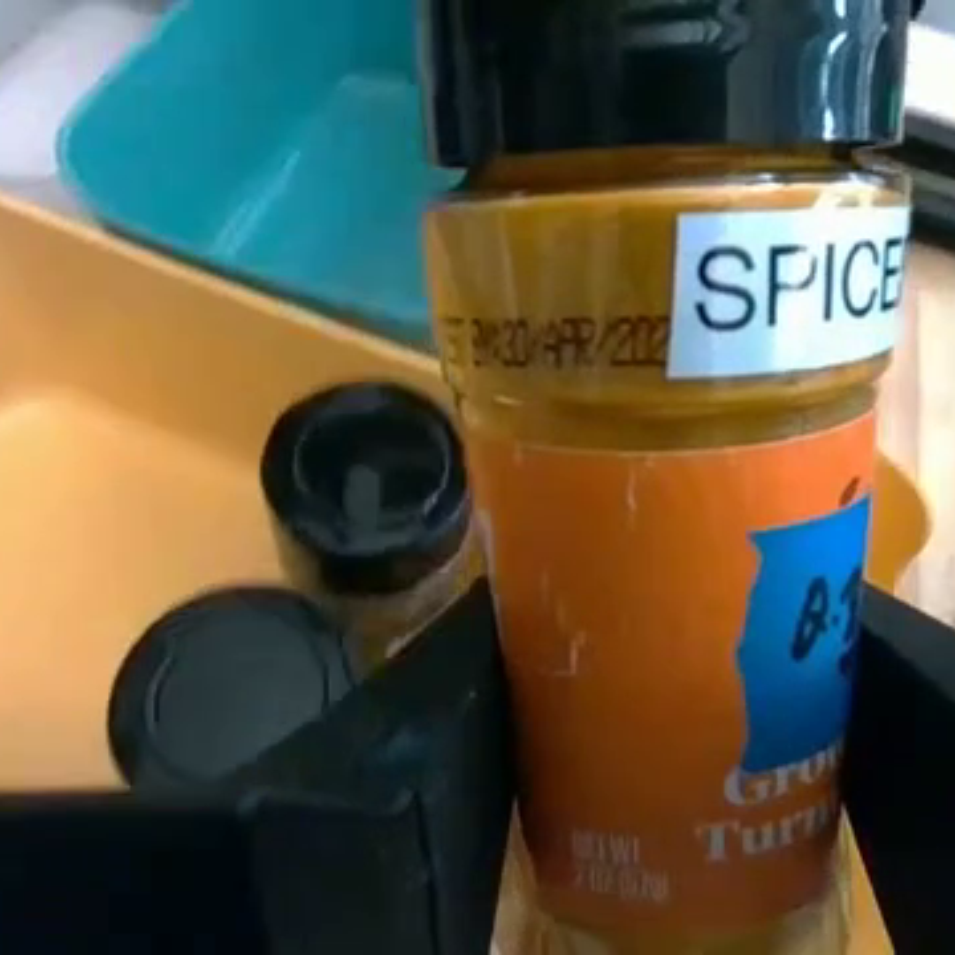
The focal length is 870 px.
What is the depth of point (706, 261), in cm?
6.5
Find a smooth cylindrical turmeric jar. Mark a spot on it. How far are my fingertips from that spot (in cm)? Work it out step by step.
Where the fingertips would meet: at (659, 626), depth ≈ 10.9 cm
Smooth cylindrical turmeric jar: at (669, 505), depth ≈ 7.1 cm
Ahead = object depth - fingertip depth = 7.1 - 10.9 = -3.8 cm
Right of the fingertips ≈ -0.3 cm
Down from the fingertips ≈ -1.6 cm
Total distance = sqrt(ahead^2 + right^2 + down^2) = sqrt((-3.8)^2 + (-0.3)^2 + (-1.6)^2) = 4.1 cm
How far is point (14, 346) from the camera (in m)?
0.27
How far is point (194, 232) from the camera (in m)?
0.32
